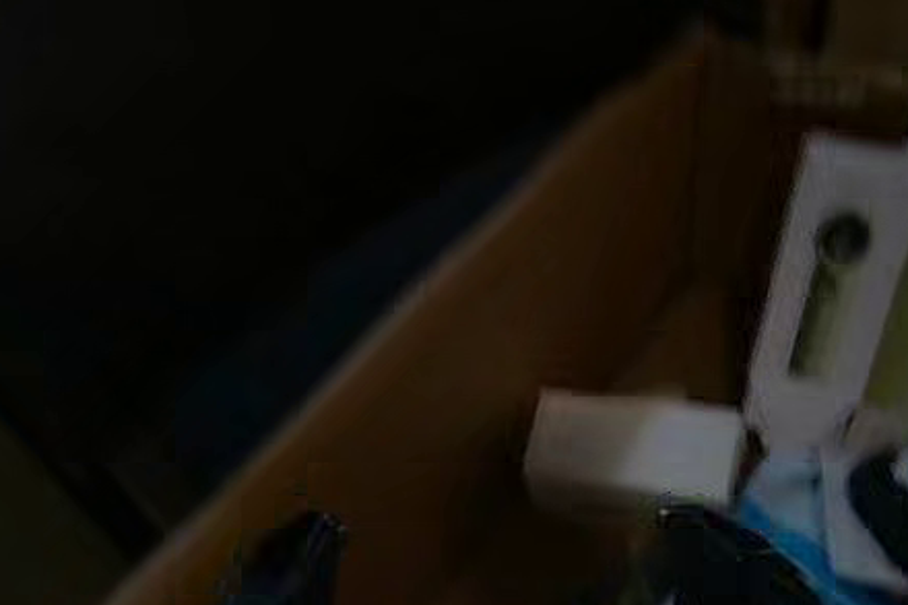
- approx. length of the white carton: 0.09 m
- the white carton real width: 0.05 m
